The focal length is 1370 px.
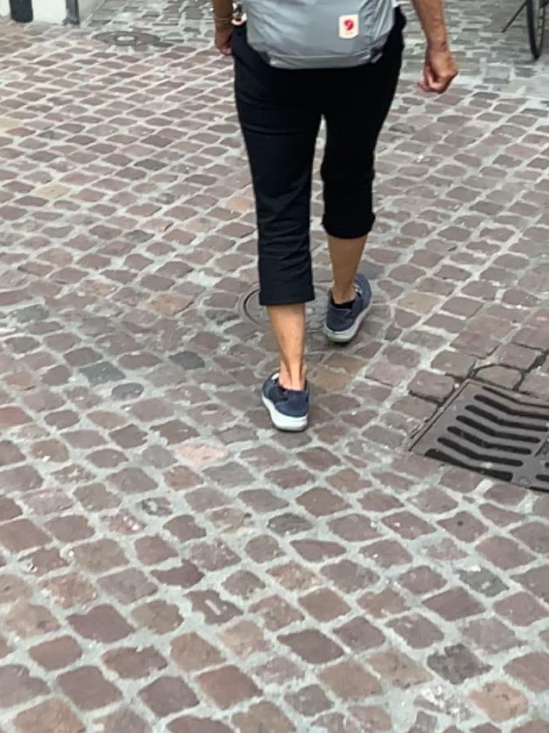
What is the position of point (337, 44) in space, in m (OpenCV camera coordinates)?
(0.12, -0.62, 2.69)

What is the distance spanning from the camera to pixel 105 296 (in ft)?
11.9

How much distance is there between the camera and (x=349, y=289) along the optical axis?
3.53 m

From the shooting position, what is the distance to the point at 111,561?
8.46ft

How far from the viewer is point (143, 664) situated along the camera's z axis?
2.33 m

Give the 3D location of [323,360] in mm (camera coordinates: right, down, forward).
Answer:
(122, -13, 3416)

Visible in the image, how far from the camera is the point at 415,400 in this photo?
327 cm

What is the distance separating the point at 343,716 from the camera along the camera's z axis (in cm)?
227

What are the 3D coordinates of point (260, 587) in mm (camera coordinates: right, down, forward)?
(-28, 411, 2557)

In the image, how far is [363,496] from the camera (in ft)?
9.44

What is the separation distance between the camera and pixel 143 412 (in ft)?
10.2

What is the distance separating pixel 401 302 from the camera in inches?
146
